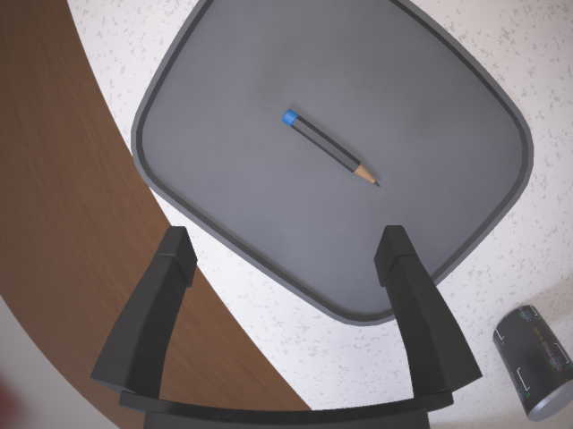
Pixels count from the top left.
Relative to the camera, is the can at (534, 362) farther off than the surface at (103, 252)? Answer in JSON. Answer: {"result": false}
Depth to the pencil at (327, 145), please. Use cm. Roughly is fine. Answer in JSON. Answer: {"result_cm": 19}
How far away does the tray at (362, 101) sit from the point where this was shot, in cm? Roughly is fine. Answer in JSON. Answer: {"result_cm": 19}
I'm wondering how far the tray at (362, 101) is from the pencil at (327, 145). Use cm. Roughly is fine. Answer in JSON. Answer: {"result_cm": 4}
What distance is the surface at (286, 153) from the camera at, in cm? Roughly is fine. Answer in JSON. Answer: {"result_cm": 21}
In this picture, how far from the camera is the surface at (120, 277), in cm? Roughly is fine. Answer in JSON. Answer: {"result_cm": 146}
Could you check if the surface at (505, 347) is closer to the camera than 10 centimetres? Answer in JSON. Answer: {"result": false}
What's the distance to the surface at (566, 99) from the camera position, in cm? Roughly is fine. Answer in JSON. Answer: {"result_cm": 15}
